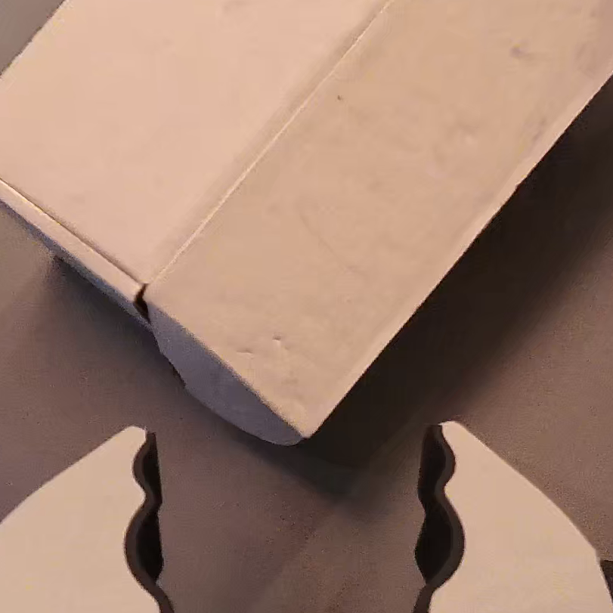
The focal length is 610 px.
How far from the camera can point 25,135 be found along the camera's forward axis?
0.625ft

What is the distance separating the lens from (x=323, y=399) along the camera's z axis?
13.6 centimetres

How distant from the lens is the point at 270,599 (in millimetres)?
151

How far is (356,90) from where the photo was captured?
160 mm

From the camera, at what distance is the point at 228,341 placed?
141mm

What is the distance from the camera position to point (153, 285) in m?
0.147

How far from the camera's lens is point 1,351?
230 mm
